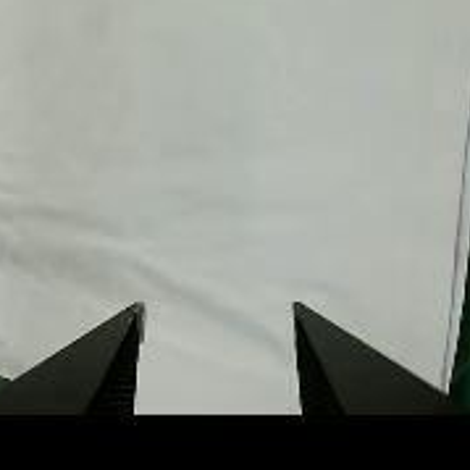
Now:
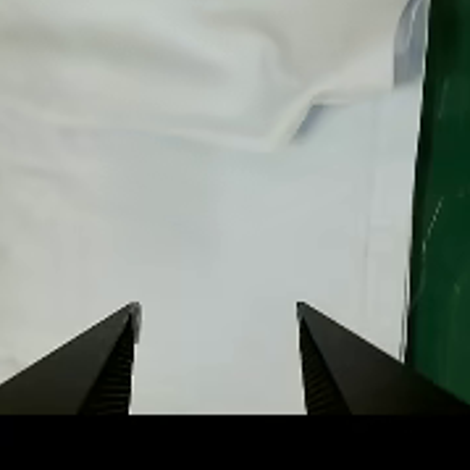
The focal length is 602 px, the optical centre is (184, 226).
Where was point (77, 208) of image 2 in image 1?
[163, 258]
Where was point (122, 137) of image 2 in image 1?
[214, 199]
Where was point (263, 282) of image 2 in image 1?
hidden
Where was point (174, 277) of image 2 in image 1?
[248, 334]
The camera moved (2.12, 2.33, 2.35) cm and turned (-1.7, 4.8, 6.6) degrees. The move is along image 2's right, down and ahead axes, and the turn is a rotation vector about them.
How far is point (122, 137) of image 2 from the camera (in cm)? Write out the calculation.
Match in image 1: (214, 199)
Lens distortion: small
Without the rotation = (214, 199) rotated by (1.7, -4.8, -6.6) degrees = (159, 181)
Shift in y = 181 - 137 = 44 px
Pixels from centre = 181 - 226 = -45 px
Depth = (focal length * move down - pixels from centre * move ahead) / shift = (602 * 2.33 - (-45) * 2.35) / 44 = (1402.66 - (-105.75)) / 44 = 1508.41 / 44 = 34.3 cm
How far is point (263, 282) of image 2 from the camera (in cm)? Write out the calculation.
Match in image 1: hidden, so can't triangulate
Depth by eye ~ 33.9 cm
